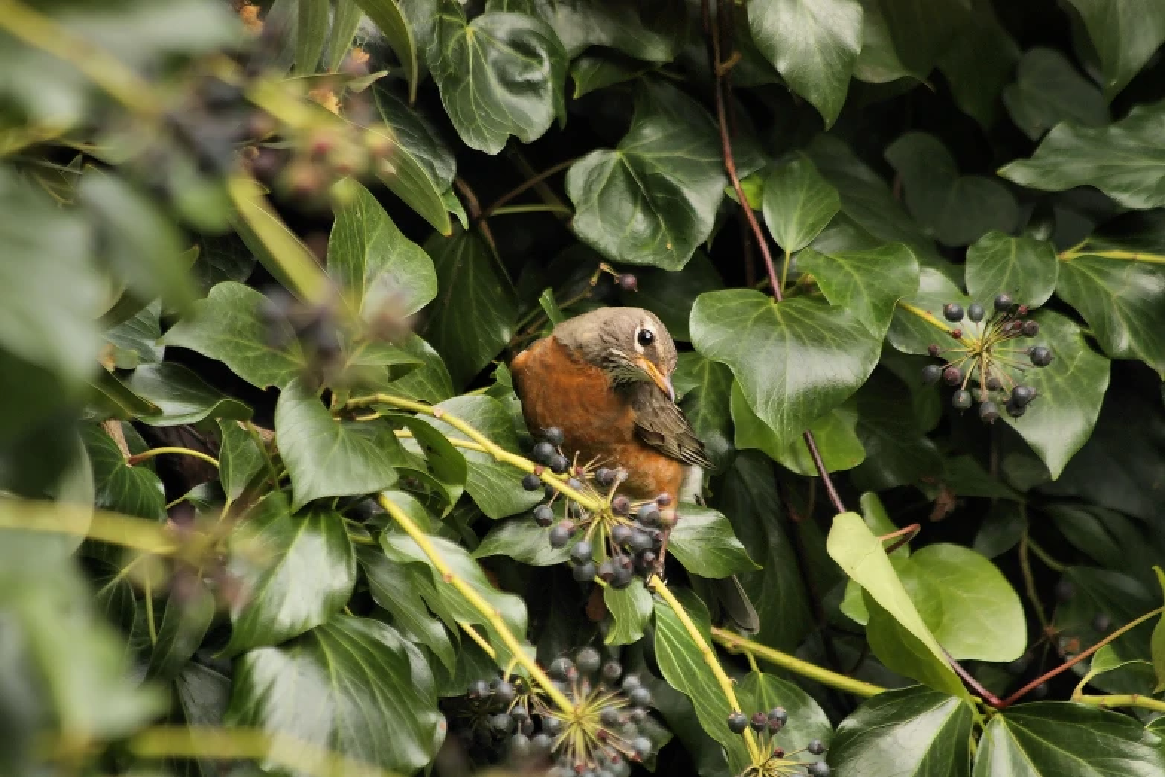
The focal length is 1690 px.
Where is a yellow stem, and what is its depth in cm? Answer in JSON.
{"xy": [476, 603], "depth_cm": 60.7}
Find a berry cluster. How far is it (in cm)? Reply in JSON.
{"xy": [560, 730], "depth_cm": 65.4}
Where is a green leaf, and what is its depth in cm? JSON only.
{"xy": [350, 691], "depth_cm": 63.8}
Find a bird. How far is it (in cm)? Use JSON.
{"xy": [621, 411], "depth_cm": 93.9}
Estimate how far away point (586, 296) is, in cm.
93.4
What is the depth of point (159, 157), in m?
0.418
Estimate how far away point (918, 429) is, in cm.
97.4
